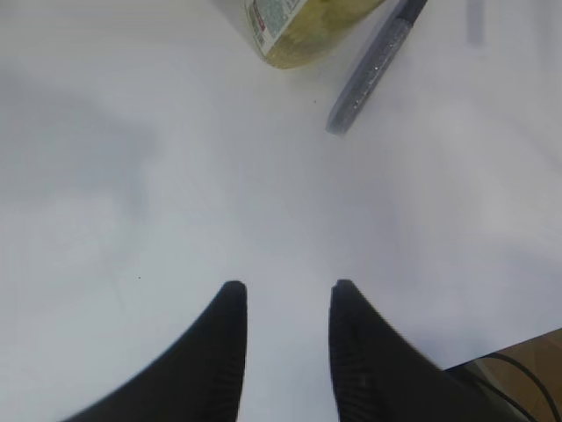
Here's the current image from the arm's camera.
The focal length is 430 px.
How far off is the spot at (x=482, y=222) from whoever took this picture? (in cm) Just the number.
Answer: 35.2
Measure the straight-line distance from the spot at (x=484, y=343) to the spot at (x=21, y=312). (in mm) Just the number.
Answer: 344
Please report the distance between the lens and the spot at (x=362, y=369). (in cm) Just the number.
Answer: 8.2
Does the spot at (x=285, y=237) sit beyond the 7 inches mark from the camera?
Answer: Yep
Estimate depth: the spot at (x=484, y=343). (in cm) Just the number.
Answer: 35.7
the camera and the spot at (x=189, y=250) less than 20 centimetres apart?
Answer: Nope
